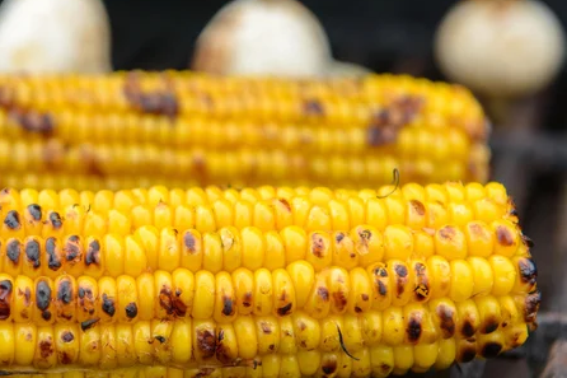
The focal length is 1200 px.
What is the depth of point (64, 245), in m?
0.257
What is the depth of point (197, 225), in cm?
26.3
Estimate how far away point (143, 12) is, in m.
0.487
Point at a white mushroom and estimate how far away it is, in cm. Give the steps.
Position in the image: (263, 38)
Edges: (197, 40), (327, 38)
Size in pixels = √((327 - 197)² + (40 - 38)²) = 130 px
True size ≈ 4.2 cm
Distance from the camera = focal length · true size / size in pixels = 1200 · 4.2 / 130 = 38.8 cm
